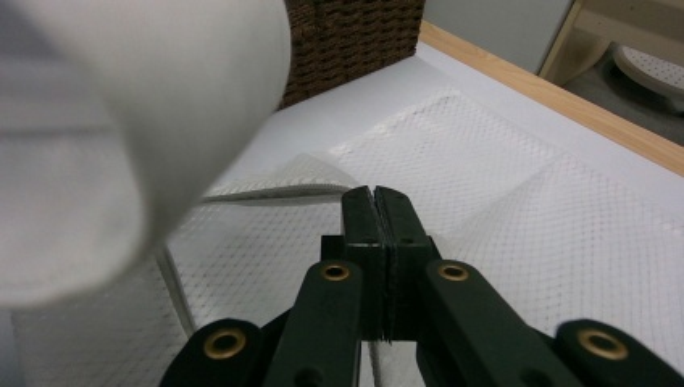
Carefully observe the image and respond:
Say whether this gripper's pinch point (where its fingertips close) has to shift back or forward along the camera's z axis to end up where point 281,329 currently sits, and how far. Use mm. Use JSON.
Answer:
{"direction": "back", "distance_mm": 50}

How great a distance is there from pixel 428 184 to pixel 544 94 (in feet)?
0.743

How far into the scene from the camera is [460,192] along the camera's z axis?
10.85 inches

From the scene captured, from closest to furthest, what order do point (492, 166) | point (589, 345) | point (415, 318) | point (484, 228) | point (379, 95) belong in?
point (589, 345) < point (415, 318) < point (484, 228) < point (492, 166) < point (379, 95)

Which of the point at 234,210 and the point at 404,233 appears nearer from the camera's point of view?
the point at 404,233

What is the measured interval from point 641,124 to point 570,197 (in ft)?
4.738

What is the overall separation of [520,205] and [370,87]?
0.191m

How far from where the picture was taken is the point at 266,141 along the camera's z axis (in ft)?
1.025

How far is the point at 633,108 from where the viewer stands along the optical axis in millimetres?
1385

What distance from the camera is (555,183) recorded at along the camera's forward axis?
28.5 cm

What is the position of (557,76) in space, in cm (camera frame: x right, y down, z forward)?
(86.0, -46.4, 138.5)

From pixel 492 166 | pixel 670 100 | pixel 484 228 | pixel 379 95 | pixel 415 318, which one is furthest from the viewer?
pixel 670 100

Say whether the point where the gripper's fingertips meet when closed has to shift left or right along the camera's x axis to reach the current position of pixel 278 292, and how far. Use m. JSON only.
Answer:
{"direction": "left", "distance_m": 0.048}

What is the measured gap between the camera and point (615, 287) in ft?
0.736

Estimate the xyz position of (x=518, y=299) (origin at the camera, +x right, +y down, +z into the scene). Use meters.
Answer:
(0.111, 0.066, 0.218)

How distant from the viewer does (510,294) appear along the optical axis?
220 millimetres

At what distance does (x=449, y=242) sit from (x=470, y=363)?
7.98 inches

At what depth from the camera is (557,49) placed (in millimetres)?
1234

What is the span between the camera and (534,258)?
0.779ft

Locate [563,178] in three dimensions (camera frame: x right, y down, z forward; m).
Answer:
(0.184, -0.012, 0.289)

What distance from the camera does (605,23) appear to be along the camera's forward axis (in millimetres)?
1123

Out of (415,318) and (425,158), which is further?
(425,158)

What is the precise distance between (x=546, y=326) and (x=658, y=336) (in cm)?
6.4

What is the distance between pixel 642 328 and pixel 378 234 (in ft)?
0.726

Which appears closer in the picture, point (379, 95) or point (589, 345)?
point (589, 345)

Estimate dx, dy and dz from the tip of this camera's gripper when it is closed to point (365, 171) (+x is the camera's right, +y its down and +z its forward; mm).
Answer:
(11, -24, 176)

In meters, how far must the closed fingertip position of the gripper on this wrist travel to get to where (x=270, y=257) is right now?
0.140
